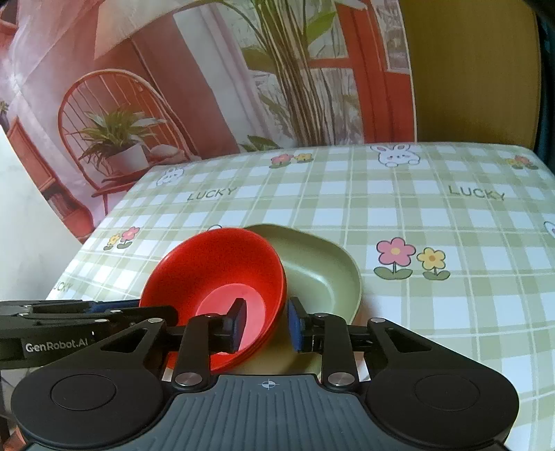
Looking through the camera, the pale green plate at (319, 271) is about 22 cm away.
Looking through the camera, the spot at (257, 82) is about 43 cm away.
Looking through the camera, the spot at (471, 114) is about 35 cm away.
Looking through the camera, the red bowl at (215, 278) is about 21 cm away.
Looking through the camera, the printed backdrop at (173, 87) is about 46 cm away.
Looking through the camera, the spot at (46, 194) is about 73 cm away.
